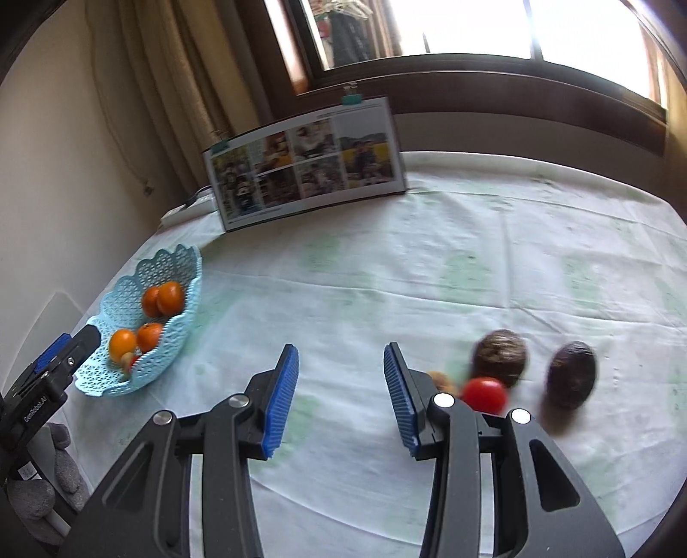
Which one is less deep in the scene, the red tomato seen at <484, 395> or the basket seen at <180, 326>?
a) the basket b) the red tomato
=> b
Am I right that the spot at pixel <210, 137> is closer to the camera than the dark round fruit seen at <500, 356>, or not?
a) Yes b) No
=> b
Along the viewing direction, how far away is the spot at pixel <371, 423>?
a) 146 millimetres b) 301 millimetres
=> a
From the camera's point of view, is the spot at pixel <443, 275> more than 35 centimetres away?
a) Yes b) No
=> b
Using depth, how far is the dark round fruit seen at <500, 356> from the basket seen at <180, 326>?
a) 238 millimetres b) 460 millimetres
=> a
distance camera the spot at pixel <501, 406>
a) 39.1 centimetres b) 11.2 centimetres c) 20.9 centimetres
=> b
